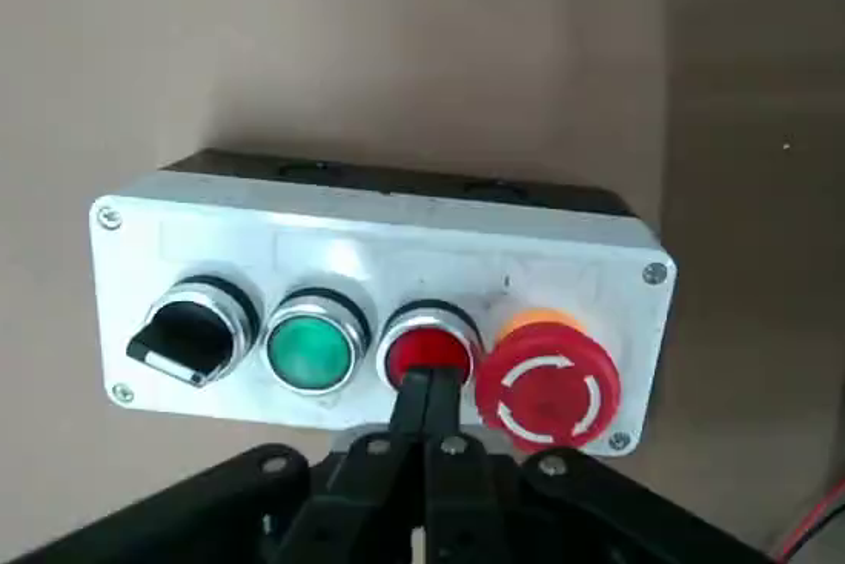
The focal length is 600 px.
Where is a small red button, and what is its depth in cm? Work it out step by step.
Location: (429, 348)
Edges: (388, 358), (467, 352)
Apparent size = √((467 − 388)² + (358 − 352)²) = 79 px
Actual size ≈ 2.2 cm
Depth = focal length × actual size / apparent size = 600 × 2.2 / 79 = 16.7 cm
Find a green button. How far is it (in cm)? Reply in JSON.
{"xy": [309, 348], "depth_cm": 16.5}
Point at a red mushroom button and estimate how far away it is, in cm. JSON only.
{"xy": [547, 384], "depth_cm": 15.7}
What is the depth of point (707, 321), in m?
0.246
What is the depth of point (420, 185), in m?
0.217
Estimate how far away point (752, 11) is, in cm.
21.2
